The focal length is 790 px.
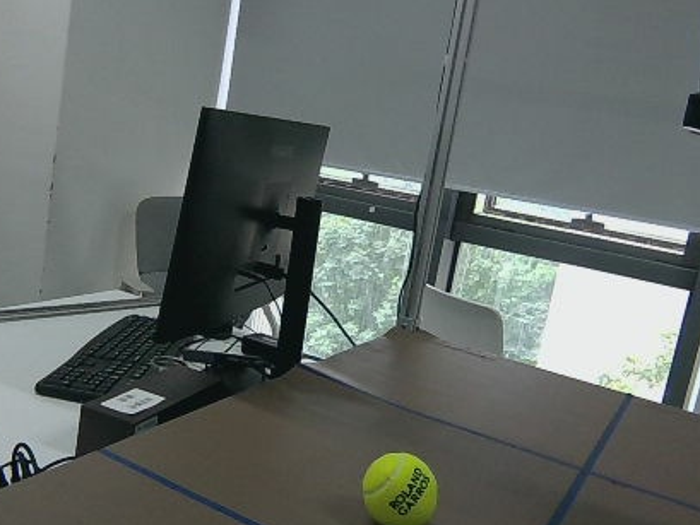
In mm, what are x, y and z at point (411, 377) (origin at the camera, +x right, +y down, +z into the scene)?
(90, 169, 1185)

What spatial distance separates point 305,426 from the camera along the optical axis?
927mm

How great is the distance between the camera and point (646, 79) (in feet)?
7.935

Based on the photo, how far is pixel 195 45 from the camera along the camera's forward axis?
2.736 meters

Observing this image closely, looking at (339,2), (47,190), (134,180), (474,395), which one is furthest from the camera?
(339,2)

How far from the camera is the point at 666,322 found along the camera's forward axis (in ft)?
8.933

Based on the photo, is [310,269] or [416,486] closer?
[416,486]

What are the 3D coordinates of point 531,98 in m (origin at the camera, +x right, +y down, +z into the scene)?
(0.563, -0.514, 2.546)

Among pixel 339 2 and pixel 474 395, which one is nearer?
pixel 474 395

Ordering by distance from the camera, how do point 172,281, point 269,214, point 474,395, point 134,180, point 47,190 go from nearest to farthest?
1. point 172,281
2. point 474,395
3. point 269,214
4. point 47,190
5. point 134,180

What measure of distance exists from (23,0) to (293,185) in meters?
1.373

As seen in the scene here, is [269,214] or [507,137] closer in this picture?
[269,214]

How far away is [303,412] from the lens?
3.177ft

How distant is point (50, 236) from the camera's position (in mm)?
2279

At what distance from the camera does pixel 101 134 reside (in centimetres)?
239.5

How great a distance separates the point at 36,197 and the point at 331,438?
5.487 feet

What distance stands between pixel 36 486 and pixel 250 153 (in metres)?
0.597

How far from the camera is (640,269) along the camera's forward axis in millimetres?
2714

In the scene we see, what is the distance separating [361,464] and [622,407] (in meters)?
0.551

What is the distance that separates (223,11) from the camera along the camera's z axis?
2.845m

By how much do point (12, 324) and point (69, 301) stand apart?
0.732 ft

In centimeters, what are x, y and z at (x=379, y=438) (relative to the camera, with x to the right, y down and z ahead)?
(3.3, 20.6, 93.6)

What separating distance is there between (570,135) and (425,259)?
4.190 ft
